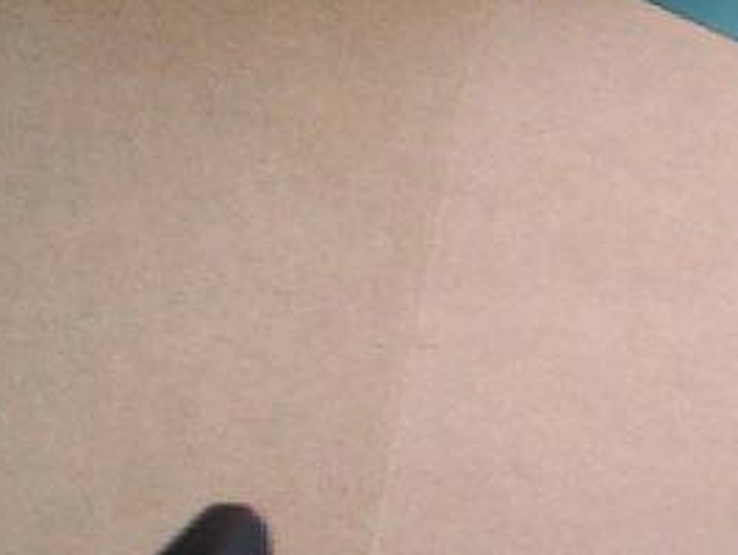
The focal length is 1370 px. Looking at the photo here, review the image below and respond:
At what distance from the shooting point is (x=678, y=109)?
0.306m

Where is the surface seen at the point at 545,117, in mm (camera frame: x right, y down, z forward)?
(40, -36, 310)

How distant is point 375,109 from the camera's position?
0.316 metres

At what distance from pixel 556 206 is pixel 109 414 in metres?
0.108

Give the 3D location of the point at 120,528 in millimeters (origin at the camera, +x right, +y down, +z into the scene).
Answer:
(-52, 53, 300)

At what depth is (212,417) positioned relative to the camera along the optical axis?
0.995ft

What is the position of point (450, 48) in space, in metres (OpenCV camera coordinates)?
(0.019, -0.053, 0.317)

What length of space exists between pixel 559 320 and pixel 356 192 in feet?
0.179

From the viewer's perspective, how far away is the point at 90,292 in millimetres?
314

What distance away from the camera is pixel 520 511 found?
28.9 cm

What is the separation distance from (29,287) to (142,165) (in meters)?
0.037

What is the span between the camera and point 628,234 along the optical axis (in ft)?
0.986

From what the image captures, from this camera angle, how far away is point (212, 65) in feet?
1.062

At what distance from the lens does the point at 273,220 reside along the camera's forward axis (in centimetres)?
31.3

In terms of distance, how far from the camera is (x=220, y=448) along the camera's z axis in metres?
0.301

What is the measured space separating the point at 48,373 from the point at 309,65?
9.1 centimetres

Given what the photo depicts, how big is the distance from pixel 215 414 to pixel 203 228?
42 millimetres

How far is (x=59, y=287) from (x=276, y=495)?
0.069 metres
